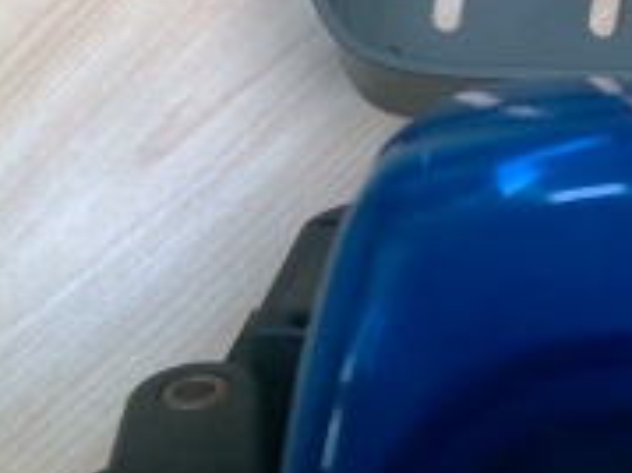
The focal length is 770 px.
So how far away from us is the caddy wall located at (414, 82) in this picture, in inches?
The camera is 6.6 inches from the caddy wall located at (414, 82).
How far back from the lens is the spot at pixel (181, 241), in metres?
About 0.205 metres.
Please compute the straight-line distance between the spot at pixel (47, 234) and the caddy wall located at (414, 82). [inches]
roughly 4.1 inches
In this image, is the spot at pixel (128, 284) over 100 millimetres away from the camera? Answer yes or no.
yes
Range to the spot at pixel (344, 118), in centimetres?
Its depth is about 20.0 centimetres.
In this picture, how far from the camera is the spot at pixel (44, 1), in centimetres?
The depth is 21.8 centimetres.
